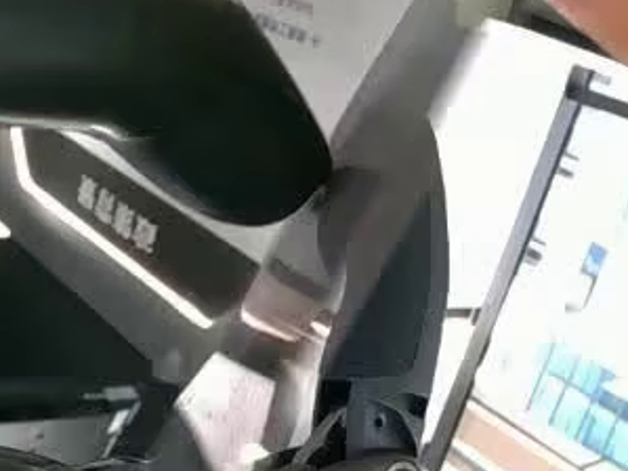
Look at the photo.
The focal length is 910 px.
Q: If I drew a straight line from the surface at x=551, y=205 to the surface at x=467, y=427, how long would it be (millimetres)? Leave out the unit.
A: 1243
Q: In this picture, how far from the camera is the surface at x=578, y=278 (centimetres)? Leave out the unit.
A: 429.9
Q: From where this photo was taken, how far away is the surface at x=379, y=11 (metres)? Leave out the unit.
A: 3.582
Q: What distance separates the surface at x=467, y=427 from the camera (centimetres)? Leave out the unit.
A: 469.6
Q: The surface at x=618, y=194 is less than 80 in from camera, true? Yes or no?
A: No
